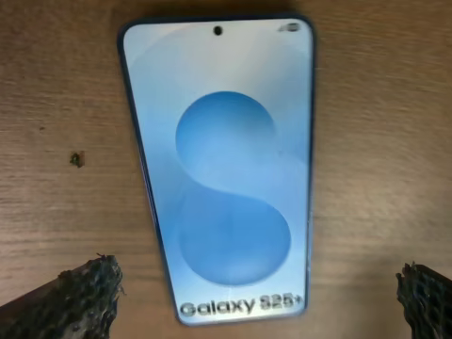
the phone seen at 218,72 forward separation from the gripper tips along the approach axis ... 5.6cm.
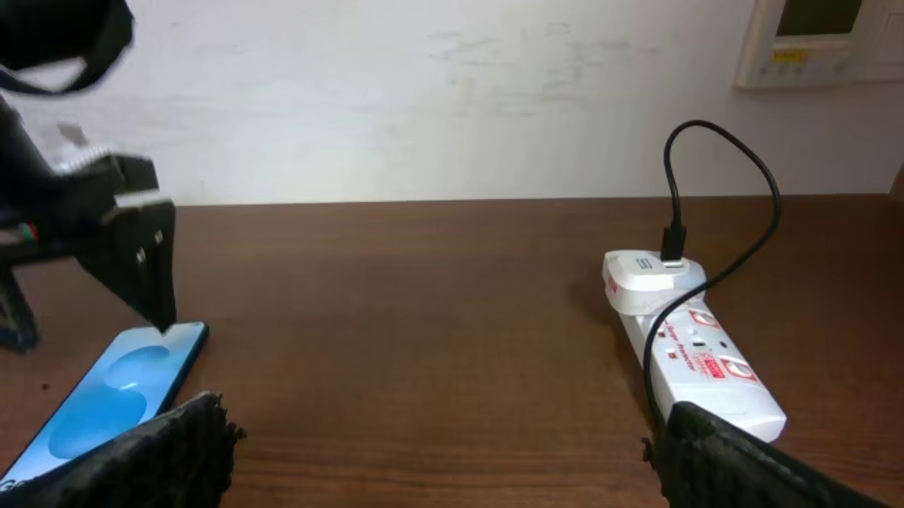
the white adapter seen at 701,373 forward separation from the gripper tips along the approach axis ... 16.7cm.
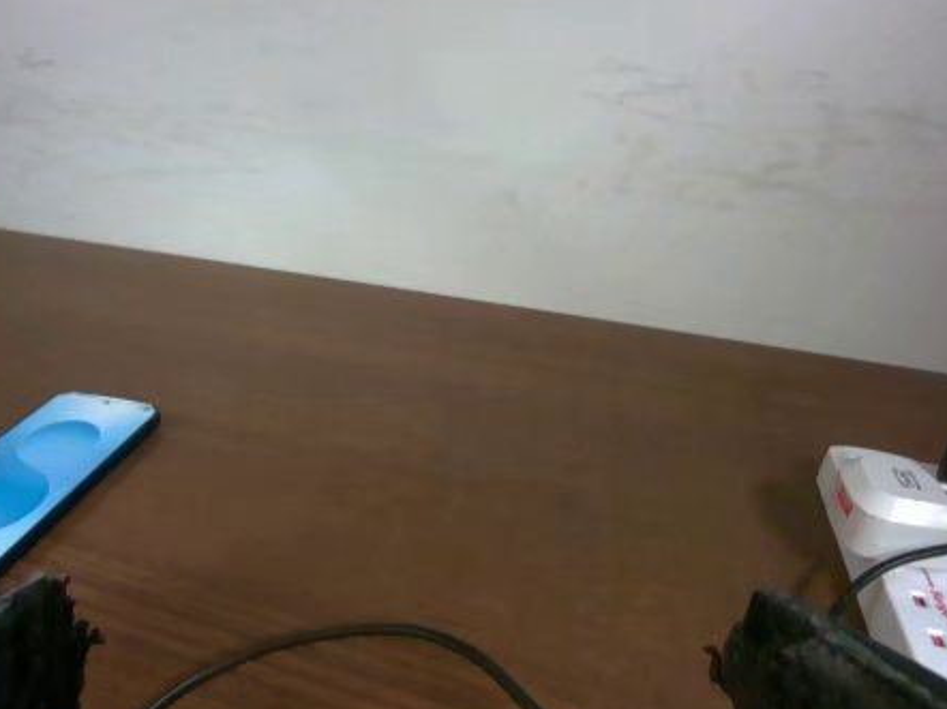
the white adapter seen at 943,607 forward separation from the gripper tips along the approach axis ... 16.0cm.
